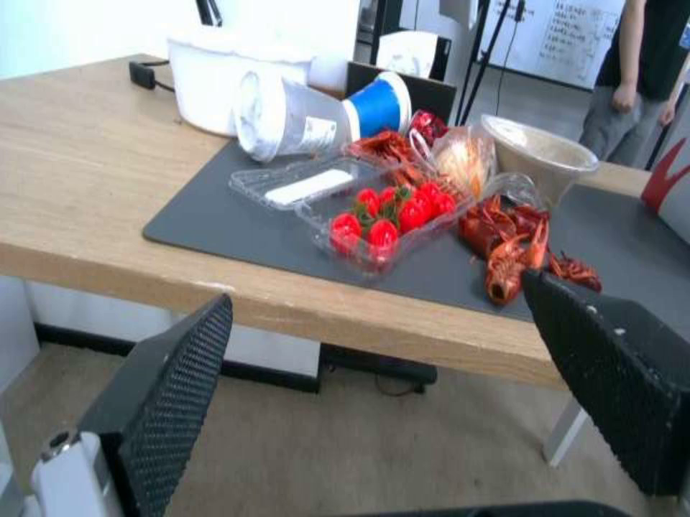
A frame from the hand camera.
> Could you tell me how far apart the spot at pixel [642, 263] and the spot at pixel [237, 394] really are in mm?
1026 millimetres
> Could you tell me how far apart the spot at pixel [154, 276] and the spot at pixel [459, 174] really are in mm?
345 millimetres
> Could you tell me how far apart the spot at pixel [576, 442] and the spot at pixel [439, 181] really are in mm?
1184 millimetres
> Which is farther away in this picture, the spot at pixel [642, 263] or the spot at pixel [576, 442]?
the spot at pixel [576, 442]
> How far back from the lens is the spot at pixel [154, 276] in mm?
240 millimetres
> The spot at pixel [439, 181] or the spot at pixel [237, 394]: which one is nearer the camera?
the spot at pixel [439, 181]
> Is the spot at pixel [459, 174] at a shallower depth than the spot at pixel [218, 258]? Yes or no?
no
